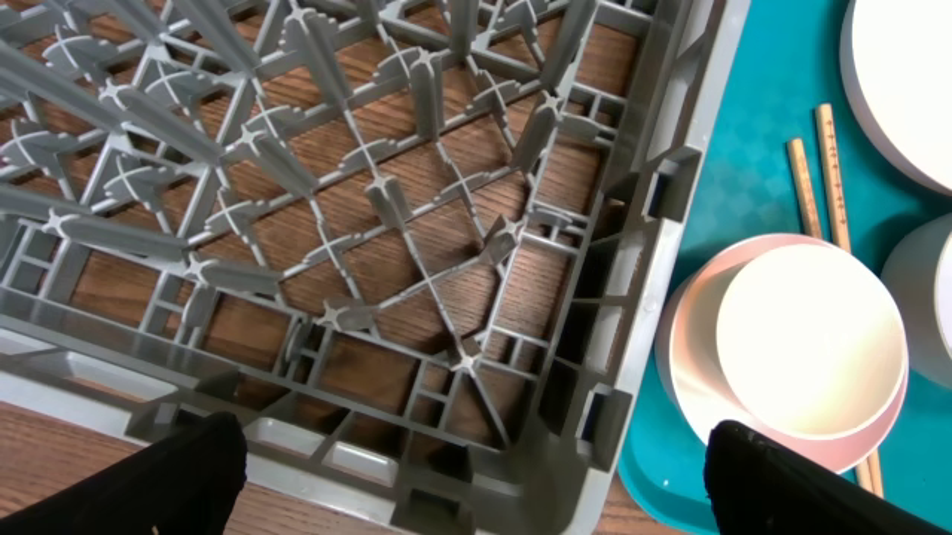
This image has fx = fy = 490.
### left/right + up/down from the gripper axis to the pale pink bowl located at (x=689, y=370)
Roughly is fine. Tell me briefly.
The gripper should go 101 mm right and 71 mm down.

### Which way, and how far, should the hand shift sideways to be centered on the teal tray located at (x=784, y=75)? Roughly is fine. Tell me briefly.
187 mm right to line up with the teal tray.

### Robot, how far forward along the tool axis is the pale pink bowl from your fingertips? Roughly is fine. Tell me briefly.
About 113 mm along the axis.

